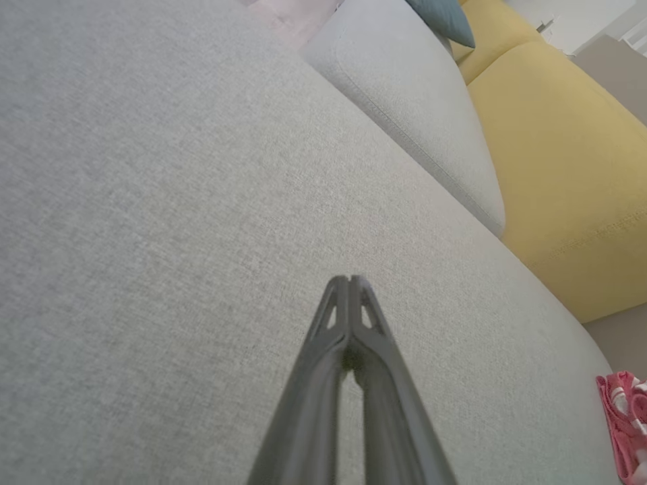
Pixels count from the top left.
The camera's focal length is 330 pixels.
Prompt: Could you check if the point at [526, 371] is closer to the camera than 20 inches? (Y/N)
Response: Y.

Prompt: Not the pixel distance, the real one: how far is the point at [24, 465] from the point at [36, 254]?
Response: About 3.0 inches.

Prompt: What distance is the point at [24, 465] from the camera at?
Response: About 4.2 inches.

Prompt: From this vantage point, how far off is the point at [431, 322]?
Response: About 10.2 inches.

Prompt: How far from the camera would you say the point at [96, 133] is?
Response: About 6.9 inches.

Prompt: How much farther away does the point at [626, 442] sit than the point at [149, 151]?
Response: About 7.6 inches.

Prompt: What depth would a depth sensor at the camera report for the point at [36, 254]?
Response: About 5.3 inches.

